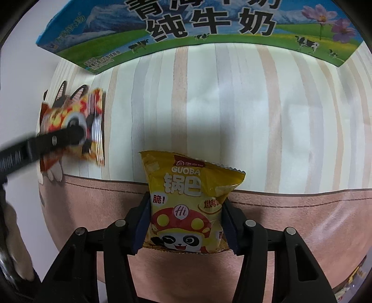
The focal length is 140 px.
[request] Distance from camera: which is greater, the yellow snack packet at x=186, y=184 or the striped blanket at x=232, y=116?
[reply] the striped blanket
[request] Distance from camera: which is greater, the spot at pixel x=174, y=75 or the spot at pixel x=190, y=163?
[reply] the spot at pixel x=174, y=75
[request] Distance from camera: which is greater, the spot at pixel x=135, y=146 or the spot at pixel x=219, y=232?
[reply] the spot at pixel x=135, y=146
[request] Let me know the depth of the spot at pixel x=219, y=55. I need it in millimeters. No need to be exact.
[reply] approx. 117 mm
